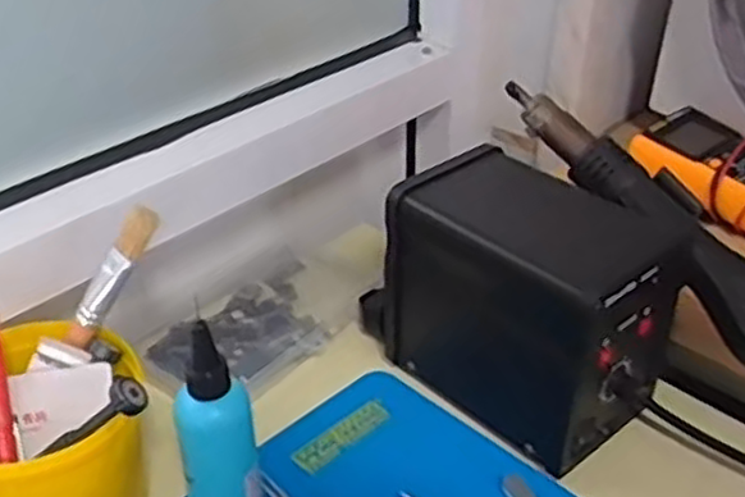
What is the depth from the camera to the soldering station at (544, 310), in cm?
55.4
